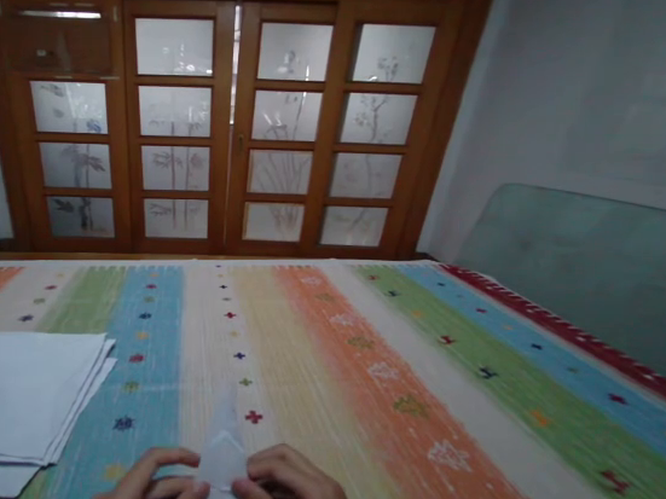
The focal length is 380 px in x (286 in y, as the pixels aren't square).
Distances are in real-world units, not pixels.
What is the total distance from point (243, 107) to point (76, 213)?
136.4 cm

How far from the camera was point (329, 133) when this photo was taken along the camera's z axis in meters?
2.21

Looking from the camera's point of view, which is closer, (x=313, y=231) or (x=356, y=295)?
(x=356, y=295)

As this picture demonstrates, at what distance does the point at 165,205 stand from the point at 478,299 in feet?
6.30

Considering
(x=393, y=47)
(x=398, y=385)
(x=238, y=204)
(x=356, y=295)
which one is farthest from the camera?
(x=238, y=204)

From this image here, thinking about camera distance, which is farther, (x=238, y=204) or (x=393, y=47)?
(x=238, y=204)

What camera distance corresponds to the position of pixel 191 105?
73.59 inches

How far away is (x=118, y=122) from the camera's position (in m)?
1.80

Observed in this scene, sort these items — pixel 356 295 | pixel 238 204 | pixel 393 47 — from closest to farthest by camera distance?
1. pixel 356 295
2. pixel 393 47
3. pixel 238 204

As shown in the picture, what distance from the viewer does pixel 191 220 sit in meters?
2.35

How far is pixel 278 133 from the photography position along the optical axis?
84.31 inches

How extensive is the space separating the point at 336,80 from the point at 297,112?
11.49 inches

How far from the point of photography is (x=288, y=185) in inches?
93.56

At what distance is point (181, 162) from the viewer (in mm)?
2117

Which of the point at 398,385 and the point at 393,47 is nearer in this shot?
the point at 398,385

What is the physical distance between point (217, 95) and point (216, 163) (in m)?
0.52

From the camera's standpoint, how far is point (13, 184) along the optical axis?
184.8cm

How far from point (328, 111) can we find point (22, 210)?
203.1cm

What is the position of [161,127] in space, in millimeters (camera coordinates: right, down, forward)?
(-936, -910, 1893)

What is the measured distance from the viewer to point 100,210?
2100 millimetres

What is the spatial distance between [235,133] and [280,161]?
0.36m

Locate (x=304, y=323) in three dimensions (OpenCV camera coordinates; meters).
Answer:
(-0.051, 0.167, 0.684)

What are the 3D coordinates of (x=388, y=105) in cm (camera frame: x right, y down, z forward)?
(32.0, -109.5, 221.2)
